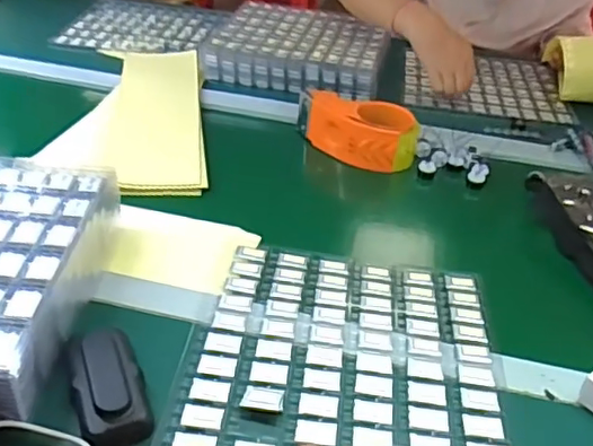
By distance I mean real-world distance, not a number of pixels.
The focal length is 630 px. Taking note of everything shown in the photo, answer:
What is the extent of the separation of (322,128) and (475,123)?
239 millimetres

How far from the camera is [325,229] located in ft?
2.590

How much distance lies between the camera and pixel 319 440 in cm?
45.2

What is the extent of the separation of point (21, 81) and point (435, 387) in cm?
117.8

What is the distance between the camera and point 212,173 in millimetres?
840

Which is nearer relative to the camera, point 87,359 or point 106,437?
point 106,437

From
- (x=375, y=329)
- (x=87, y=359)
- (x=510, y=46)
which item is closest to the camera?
(x=87, y=359)

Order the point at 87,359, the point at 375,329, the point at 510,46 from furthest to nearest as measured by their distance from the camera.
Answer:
1. the point at 510,46
2. the point at 375,329
3. the point at 87,359

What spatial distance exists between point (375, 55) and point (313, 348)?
0.584 meters

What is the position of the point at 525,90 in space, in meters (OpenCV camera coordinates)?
(0.371, -0.211, 1.029)

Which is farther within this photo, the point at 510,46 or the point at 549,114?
the point at 510,46

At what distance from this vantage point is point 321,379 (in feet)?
1.632

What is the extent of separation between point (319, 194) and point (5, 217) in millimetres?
416

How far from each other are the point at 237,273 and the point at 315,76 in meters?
0.448

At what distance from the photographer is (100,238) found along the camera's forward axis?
59.0 cm

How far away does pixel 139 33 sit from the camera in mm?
1109

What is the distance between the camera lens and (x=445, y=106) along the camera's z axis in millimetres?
959

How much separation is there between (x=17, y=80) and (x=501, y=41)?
97.9cm

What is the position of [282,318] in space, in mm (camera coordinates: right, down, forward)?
(-12, 85, 548)

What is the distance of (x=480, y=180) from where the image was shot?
31.01 inches

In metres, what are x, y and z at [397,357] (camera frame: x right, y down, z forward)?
(0.086, 0.114, 0.524)

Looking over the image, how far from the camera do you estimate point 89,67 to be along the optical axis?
1.009 m
